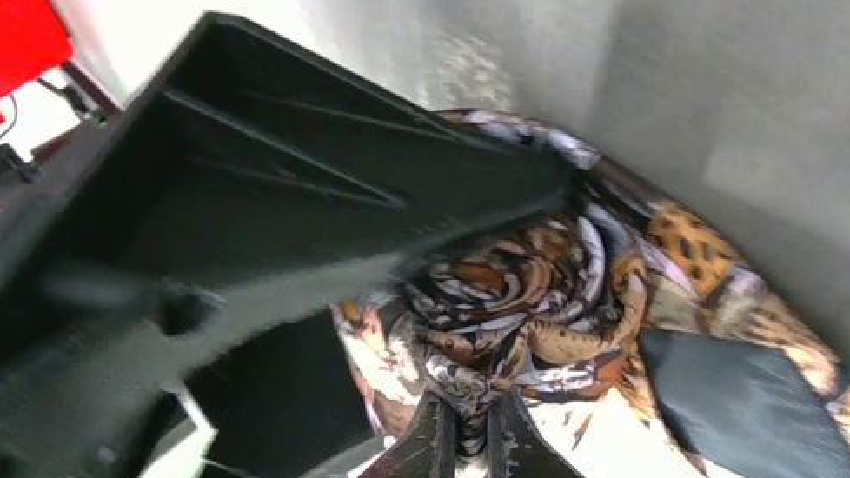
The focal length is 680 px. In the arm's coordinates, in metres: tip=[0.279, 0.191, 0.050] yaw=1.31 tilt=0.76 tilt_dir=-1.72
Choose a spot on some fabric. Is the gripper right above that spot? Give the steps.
Fabric: at (541, 313)
Spot straight below the gripper: (603, 280)
Gap right in the image ~ 0.001 m
Gap up in the image ~ 0.014 m (as if seen from straight overhead; perspective puts the point's pixel below the landing spot)
Image right, in the arm's axes = (cos(yaw), sin(yaw)) = (cos(1.31), sin(1.31)) = (0.258, 0.966)
Image up, in the arm's axes = (-sin(yaw), cos(yaw)) = (-0.966, 0.258)
Move = gap right * image right + gap up * image up = 0.001 * (0.258, 0.966) + 0.014 * (-0.966, 0.258) = (-0.013, 0.005) m
Target = tip + move = (0.279, 0.191) + (-0.013, 0.005) = (0.266, 0.196) m
Length of the move = sqrt((-0.013)**2 + 0.005**2) = 0.014 m
Lined up (within 0.02 m)? 0.014 < 0.02, so yes
